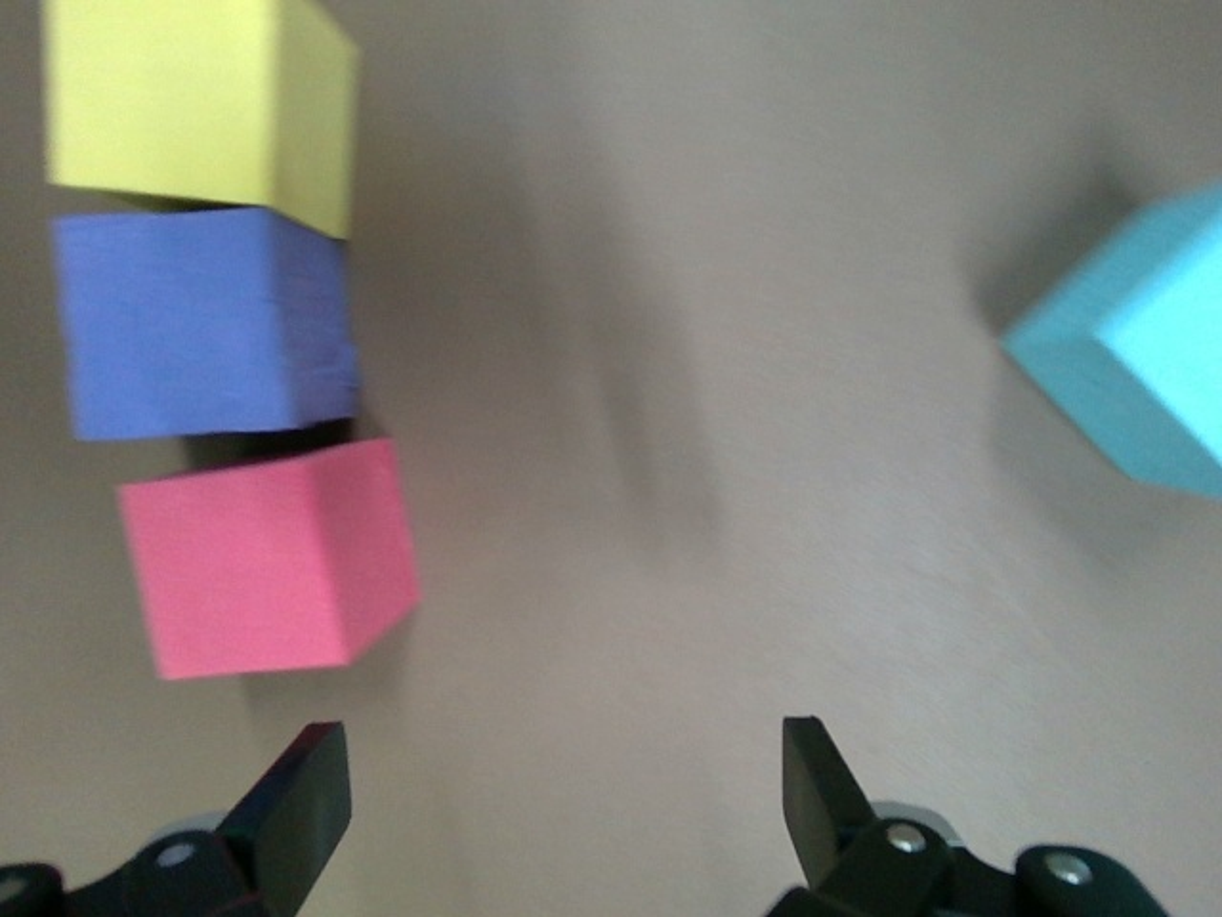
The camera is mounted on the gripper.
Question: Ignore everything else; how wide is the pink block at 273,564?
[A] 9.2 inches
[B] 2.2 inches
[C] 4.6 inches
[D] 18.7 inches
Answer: B

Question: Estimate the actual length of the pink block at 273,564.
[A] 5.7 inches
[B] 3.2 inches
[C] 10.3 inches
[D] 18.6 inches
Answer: B

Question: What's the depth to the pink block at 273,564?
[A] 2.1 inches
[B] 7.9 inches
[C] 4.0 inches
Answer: B

